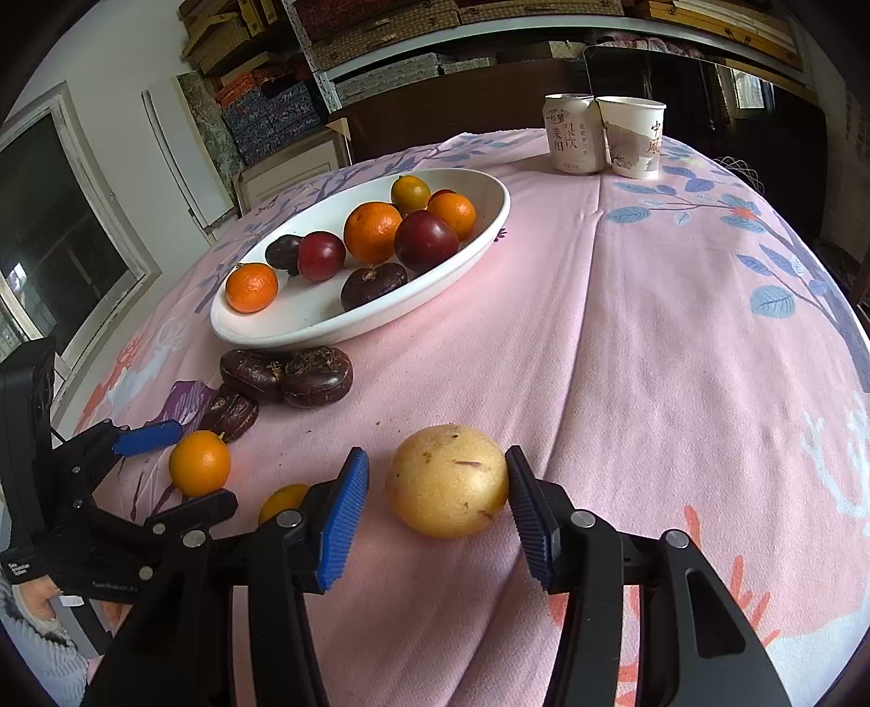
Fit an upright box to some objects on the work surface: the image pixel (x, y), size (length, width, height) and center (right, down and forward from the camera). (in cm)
yellow potato: [448, 481]; [3.6, 3.5, 3.0]; [0.6, 4.6, 10.8] cm

